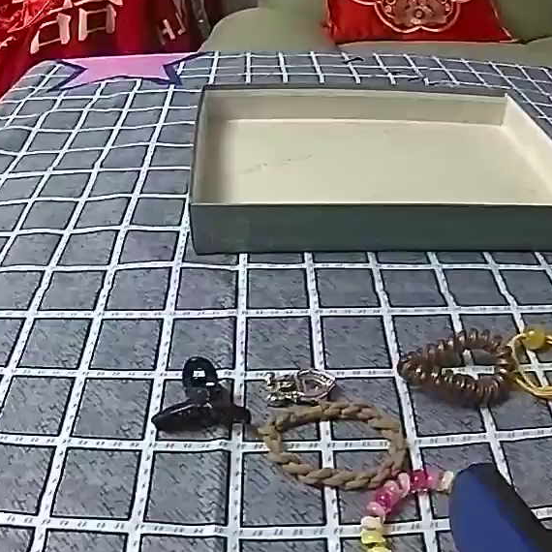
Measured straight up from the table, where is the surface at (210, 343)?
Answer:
~0 mm.
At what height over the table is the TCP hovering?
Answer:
~103 mm.
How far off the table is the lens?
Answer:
~213 mm.
